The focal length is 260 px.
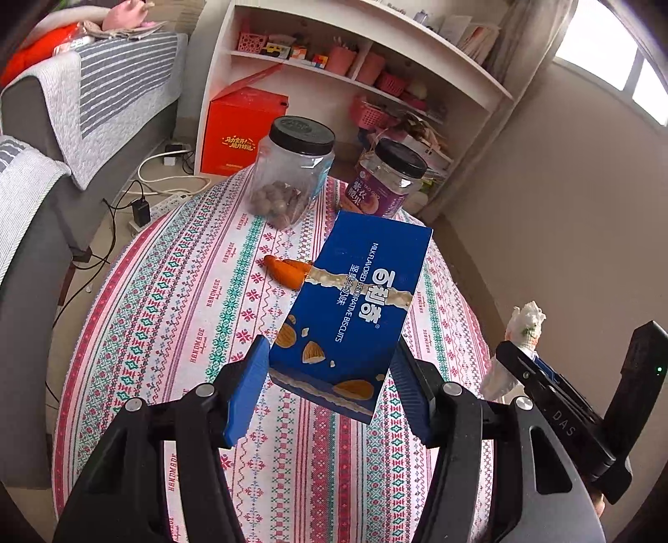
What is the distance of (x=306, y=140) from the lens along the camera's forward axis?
293mm

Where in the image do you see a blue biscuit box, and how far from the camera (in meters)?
(363, 296), 0.116 meters

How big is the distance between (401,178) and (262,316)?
288mm

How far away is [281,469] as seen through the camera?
0.650 feet

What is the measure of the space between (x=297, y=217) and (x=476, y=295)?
839mm

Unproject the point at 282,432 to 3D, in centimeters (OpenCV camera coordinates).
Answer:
(-4.7, 16.0, 22.5)

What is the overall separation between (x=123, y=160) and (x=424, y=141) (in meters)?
1.046

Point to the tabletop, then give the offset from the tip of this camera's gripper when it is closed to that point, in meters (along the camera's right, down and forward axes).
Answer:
(175, 300), offset (-0.182, -0.006, 0.136)

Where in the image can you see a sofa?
[104,100]

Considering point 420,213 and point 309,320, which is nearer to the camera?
point 309,320

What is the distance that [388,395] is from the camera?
29.3 cm

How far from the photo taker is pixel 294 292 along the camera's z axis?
1.115ft

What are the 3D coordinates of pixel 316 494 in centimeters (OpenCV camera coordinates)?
(-1.2, 22.2, 19.1)

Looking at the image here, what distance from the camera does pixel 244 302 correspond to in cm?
30.2

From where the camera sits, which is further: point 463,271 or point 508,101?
point 463,271

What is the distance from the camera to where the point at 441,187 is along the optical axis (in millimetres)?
984

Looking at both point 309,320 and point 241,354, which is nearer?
point 309,320

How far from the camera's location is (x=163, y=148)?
0.802 m

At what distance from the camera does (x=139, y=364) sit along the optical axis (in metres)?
0.204

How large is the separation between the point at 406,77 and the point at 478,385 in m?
1.171
